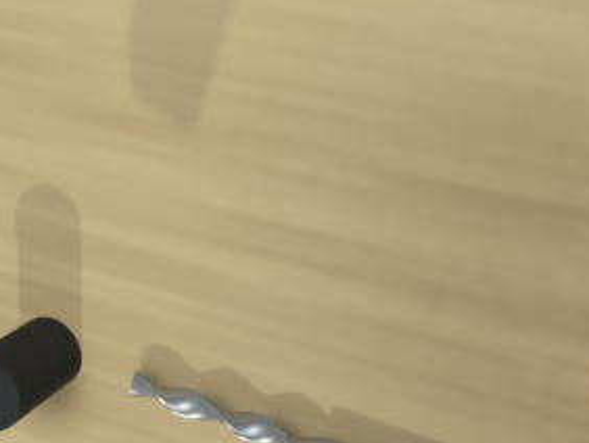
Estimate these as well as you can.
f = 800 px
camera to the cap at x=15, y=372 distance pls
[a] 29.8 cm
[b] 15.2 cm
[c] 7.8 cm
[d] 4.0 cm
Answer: [b]
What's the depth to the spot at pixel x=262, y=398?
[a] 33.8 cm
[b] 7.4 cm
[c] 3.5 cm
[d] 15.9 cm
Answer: [d]
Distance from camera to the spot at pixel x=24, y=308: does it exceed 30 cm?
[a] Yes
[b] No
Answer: [b]
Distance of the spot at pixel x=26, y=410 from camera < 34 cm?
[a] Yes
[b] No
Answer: [a]
